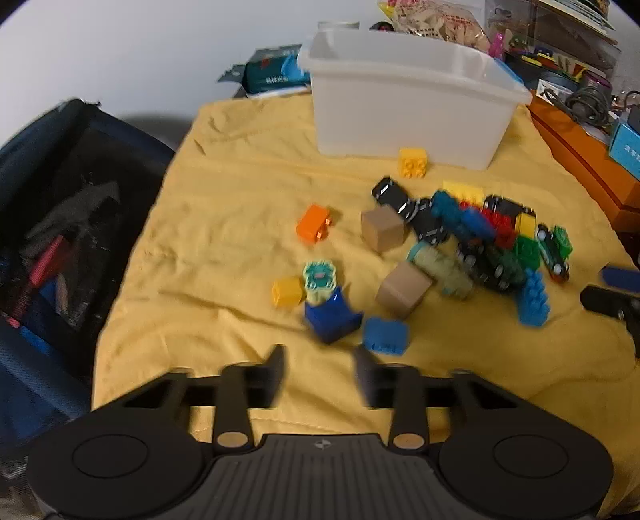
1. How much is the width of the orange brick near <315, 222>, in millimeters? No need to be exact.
~29 millimetres
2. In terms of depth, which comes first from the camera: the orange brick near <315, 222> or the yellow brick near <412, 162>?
The orange brick
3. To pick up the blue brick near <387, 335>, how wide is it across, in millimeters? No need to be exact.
~35 millimetres
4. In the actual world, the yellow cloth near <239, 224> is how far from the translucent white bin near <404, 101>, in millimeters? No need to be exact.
~225 millimetres
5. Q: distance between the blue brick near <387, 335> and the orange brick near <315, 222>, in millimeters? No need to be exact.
~123 millimetres
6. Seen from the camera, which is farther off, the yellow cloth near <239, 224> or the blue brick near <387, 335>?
The yellow cloth
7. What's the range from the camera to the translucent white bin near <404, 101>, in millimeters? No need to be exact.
~273 millimetres
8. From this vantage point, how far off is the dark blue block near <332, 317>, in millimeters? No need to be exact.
~212 millimetres
